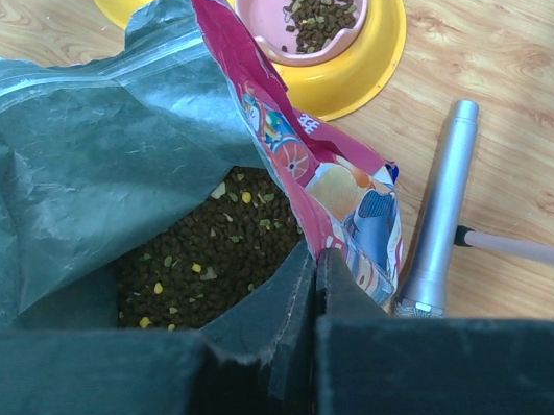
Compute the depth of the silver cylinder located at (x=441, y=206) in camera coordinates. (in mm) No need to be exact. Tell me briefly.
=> Maybe 400mm.
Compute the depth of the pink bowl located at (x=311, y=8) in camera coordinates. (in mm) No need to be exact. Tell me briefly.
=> Maybe 439mm.
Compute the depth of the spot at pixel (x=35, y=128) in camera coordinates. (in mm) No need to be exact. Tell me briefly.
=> Maybe 221mm.
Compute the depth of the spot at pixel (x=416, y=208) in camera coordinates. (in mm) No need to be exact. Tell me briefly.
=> Maybe 432mm.
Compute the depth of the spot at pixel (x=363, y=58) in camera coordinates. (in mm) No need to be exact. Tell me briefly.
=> Maybe 423mm.
